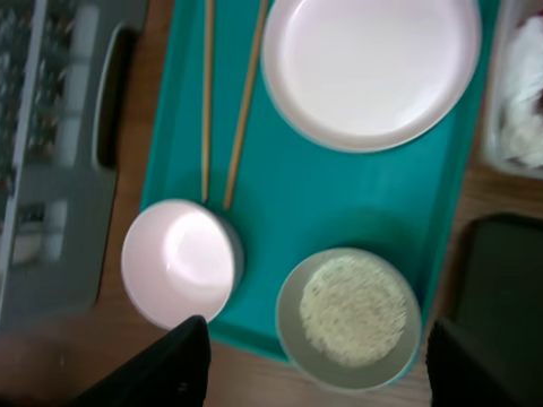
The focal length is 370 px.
The distance from the fingertips to the bowl seen at 182,260 is 309 mm.
Lining up the fingers on the round white plate seen at 369,60 means moving them 45 mm right and 51 mm up.
With respect to the fingers, the white tissue seen at 532,141 is located on the right.
The axial distance from the jaws to the round white plate seen at 369,60 is 280 mm.
Looking down the gripper's axis, the fingertips are behind the white tissue seen at 532,141 by 201 mm.
